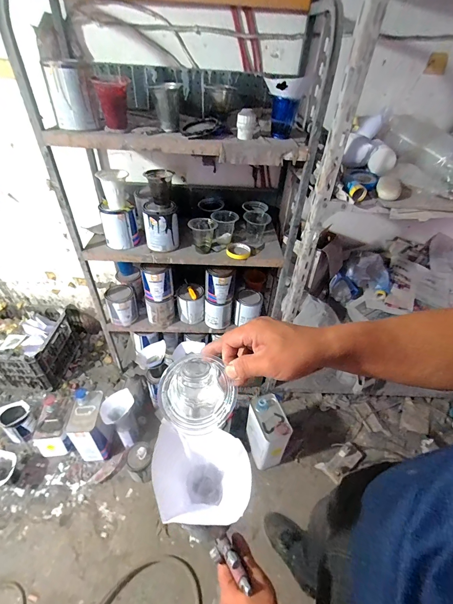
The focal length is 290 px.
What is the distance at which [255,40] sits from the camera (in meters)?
0.81

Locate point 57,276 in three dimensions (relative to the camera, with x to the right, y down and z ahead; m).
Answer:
(-0.850, -0.129, 1.443)

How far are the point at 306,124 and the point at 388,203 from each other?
1.209ft

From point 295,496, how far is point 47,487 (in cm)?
98.5

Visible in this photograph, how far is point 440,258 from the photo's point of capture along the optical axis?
4.233 ft

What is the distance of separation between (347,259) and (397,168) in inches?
17.10

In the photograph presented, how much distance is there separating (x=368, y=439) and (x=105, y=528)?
1.18 meters

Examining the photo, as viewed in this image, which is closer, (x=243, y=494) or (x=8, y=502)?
(x=243, y=494)

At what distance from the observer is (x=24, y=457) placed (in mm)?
1195

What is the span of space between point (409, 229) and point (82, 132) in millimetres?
1345

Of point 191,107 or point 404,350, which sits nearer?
point 404,350

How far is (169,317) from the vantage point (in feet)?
3.72

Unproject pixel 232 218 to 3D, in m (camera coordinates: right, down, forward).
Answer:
(0.019, -0.288, 0.984)

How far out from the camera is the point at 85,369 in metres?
1.53

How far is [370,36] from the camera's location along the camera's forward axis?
1.682ft

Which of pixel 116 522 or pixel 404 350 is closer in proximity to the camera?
pixel 404 350

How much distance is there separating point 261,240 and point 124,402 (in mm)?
807

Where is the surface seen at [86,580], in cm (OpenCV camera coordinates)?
(-46.0, 91.2, 93.7)

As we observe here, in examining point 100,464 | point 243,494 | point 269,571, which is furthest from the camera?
point 100,464

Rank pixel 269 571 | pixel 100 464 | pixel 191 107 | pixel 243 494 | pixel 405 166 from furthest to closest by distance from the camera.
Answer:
pixel 100 464 > pixel 269 571 > pixel 191 107 > pixel 405 166 > pixel 243 494

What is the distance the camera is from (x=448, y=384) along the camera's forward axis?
0.33 meters

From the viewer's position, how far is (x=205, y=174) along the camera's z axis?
1.04 m

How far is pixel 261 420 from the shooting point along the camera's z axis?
1052mm
